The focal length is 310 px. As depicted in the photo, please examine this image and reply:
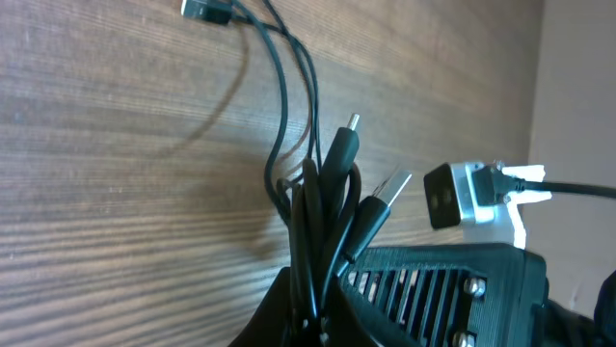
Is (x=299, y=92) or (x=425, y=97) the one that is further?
(x=425, y=97)

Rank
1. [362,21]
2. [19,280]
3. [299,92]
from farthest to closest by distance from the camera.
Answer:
[362,21], [299,92], [19,280]

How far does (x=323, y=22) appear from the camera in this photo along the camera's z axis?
0.856ft

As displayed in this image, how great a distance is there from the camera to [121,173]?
0.173 metres

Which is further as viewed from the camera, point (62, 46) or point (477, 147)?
point (477, 147)

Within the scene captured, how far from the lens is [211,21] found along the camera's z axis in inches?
7.83

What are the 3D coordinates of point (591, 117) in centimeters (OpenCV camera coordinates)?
(57.4, -11.4, 62.4)

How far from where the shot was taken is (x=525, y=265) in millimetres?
124

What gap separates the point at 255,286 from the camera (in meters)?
0.239

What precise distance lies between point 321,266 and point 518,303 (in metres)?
0.090

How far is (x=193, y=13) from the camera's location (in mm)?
191

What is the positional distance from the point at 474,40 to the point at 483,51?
0.037 m

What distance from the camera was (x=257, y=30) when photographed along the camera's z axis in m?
0.221

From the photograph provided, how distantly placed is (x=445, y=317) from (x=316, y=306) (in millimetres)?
79

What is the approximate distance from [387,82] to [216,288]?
0.253m

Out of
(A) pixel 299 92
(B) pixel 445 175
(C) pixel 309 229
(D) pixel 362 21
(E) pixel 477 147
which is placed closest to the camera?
(C) pixel 309 229

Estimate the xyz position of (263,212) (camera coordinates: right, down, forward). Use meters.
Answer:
(-0.034, 0.030, 0.238)

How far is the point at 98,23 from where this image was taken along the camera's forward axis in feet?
0.526

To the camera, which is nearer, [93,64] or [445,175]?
[93,64]

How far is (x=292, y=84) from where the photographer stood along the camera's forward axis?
24.6 centimetres

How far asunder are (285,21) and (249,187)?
128 mm

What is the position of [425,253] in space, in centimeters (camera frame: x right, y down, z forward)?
(5.0, 3.4, 13.3)

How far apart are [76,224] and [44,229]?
13mm
